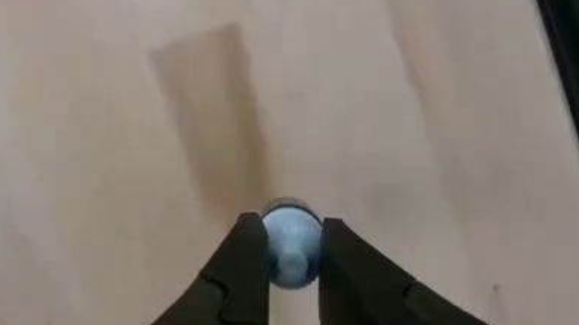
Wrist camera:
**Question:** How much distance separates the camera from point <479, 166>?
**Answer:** Approx. 0.179 metres

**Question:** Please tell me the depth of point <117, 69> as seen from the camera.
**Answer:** Approx. 0.162 metres

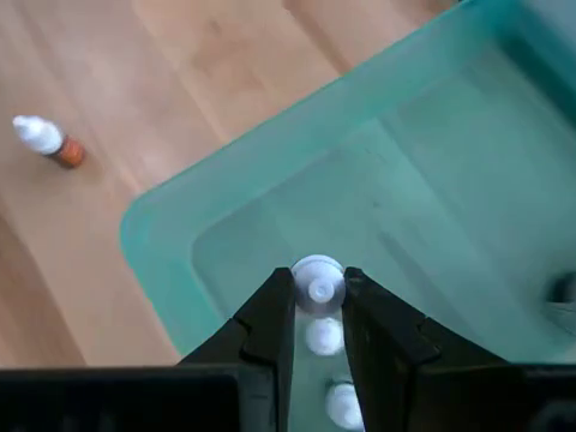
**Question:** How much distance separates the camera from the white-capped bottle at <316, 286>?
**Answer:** Approx. 0.104 metres

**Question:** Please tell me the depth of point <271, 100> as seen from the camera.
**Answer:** Approx. 0.251 metres

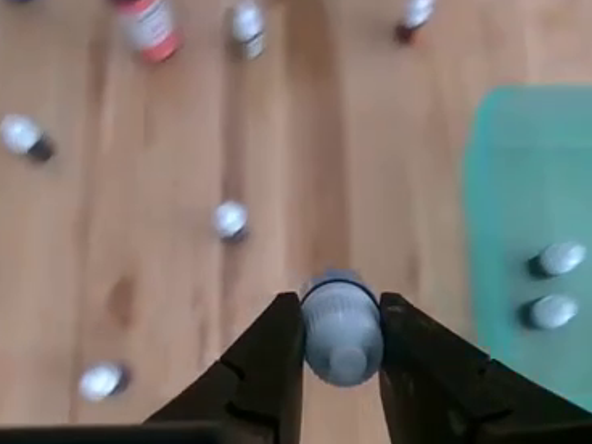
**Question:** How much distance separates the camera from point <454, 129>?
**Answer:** Approx. 0.368 metres

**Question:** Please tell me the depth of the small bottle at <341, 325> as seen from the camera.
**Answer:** Approx. 0.096 metres

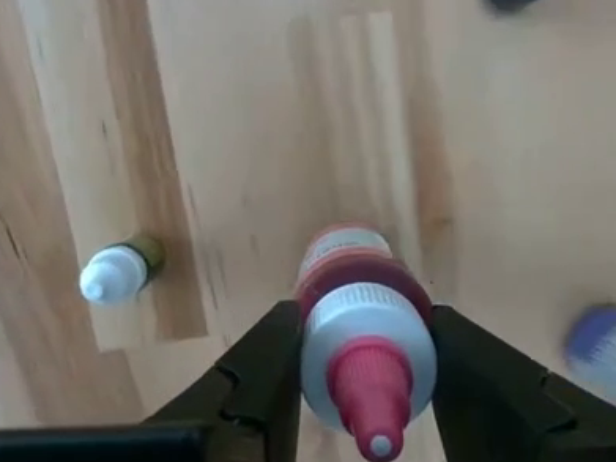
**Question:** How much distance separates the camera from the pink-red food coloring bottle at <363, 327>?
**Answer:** Approx. 0.087 metres

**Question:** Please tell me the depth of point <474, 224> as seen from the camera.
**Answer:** Approx. 0.206 metres

